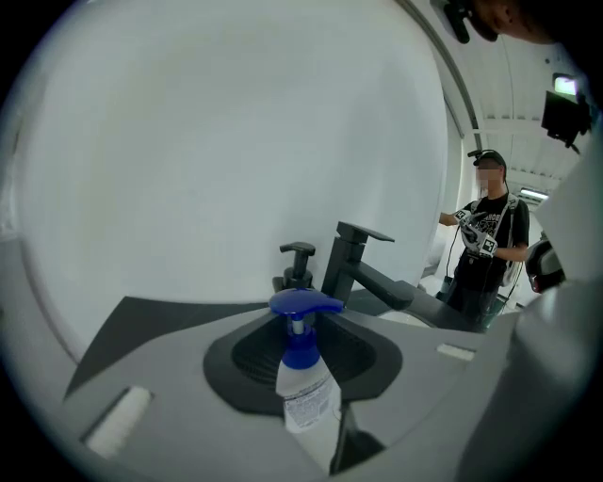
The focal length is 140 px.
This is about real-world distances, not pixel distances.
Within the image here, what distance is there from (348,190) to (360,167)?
6.2 centimetres

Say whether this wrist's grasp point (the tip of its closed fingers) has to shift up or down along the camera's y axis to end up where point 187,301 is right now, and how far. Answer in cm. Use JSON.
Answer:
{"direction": "down", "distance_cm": 5.8}

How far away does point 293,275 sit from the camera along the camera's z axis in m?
0.204

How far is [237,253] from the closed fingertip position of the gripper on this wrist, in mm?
161

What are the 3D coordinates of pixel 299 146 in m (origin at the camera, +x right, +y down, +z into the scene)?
(-0.004, -0.155, 0.211)

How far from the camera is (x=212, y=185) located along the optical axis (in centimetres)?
17.8

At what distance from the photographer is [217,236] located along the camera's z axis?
7.88 inches

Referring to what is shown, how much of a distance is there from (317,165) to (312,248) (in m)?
0.149

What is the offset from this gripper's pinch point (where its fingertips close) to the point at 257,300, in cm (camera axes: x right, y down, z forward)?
(-9.4, 6.8, 15.1)

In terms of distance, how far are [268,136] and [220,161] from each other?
0.081 metres

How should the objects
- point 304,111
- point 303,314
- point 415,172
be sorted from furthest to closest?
point 415,172, point 304,111, point 303,314

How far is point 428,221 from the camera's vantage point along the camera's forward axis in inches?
18.93

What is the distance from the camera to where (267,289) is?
0.263 meters

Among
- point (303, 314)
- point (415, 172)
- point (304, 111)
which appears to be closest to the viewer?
point (303, 314)

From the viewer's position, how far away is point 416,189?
38.6cm

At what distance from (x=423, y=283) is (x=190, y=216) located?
177.6cm

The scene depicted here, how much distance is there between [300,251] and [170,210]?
0.654ft

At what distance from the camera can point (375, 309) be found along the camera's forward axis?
30.1cm

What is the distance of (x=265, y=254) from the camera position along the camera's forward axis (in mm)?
242

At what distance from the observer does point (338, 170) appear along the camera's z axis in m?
0.253

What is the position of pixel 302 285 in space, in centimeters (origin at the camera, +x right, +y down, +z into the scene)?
(0.2, 6.8, 20.3)

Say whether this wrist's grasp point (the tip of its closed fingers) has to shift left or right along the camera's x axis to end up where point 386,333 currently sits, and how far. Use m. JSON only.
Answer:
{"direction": "right", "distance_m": 0.036}

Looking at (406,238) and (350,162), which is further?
(406,238)

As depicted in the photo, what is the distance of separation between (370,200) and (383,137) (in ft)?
0.544

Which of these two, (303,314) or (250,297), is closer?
(303,314)

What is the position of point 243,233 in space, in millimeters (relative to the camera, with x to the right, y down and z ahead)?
(-92, -9, 217)

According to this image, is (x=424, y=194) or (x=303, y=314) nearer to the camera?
(x=303, y=314)
